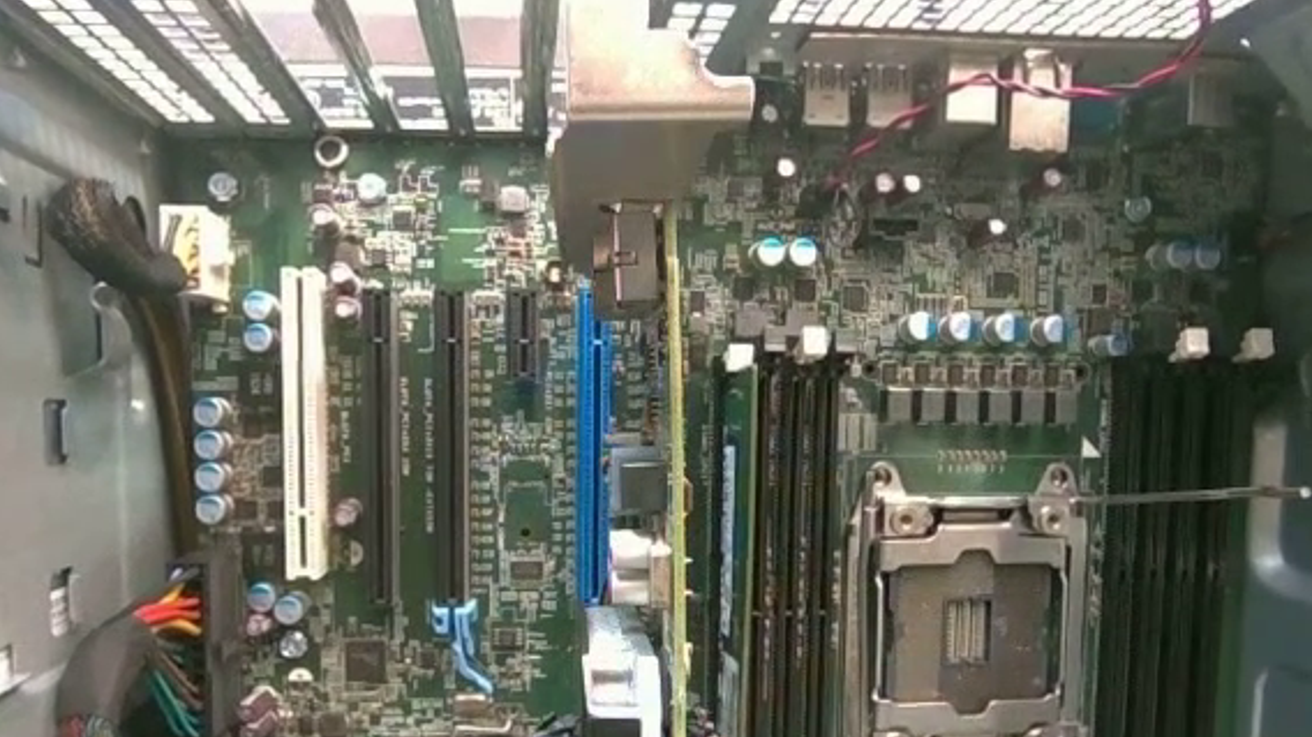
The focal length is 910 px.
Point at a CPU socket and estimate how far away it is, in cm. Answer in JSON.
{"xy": [966, 592], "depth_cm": 27.7}
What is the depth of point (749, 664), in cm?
27.6
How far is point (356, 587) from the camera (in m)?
0.267
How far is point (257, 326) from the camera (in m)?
0.254
